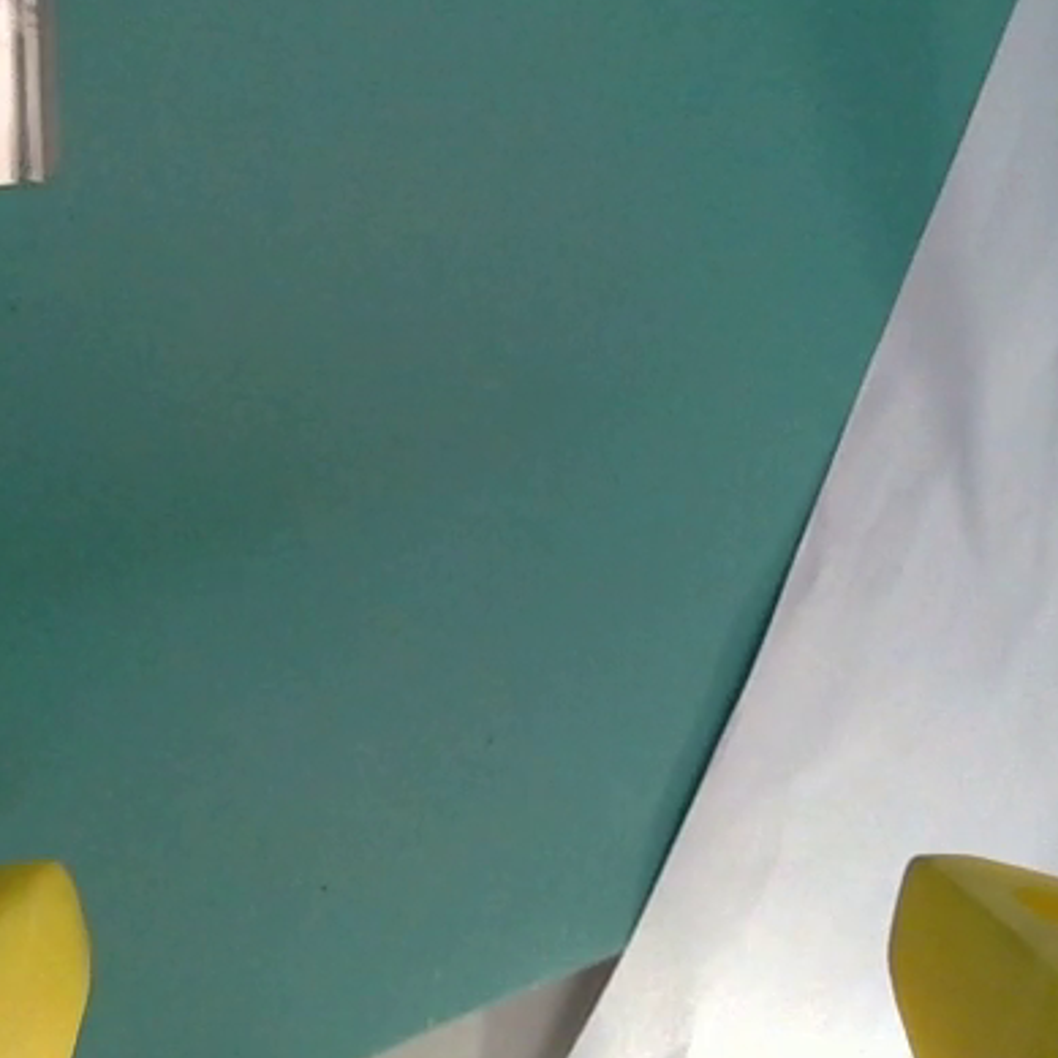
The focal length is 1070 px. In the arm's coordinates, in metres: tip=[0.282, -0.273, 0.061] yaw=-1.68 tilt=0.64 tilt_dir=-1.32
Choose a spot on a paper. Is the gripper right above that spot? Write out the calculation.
Paper: at (1051, 569)
Spot straight below the gripper: (302, 758)
Offset right in the picture: about 0.162 m
Offset up in the picture: about -0.005 m, after correcting for the viewing angle (in raw pixels, the point is above the landing spot)
Picture right, in the arm's axes = (cos(yaw), sin(yaw)) = (cos(-1.68), sin(-1.68)) = (-0.109, -0.994)
Picture up, in the arm's axes = (-sin(yaw), cos(yaw)) = (0.994, -0.109)
Move = offset right * picture right + offset up * picture up = 0.162 * (-0.109, -0.994) + (-0.005) * (0.994, -0.109) = (-0.023, -0.160) m
New position = tip + move = (0.282, -0.273) + (-0.023, -0.160) = (0.259, -0.433) m
Length of the move = sqrt((-0.023)^2 + (-0.160)^2) = 0.162 m
Lined up (within 0.02 m)? 0.162 >= 0.02, so no
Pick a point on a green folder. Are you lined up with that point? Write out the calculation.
Green folder: at (265, 518)
Spot straight below the gripper: (302, 758)
Offset right in the picture: about -0.003 m
Offset up in the picture: about 0.029 m
Picture right, in the arm's axes = (cos(yaw), sin(yaw)) = (cos(-1.68), sin(-1.68)) = (-0.109, -0.994)
Picture up, in the arm's axes = (-sin(yaw), cos(yaw)) = (0.994, -0.109)
Move = offset right * picture right + offset up * picture up = -0.003 * (-0.109, -0.994) + 0.029 * (0.994, -0.109) = (0.029, 0.000) m
New position = tip + move = (0.282, -0.273) + (0.029, 0.000) = (0.311, -0.273) m
Length of the move = sqrt(0.029^2 + 0.000^2) = 0.029 m
Lined up (within 0.02 m)? 0.029 >= 0.02, so no
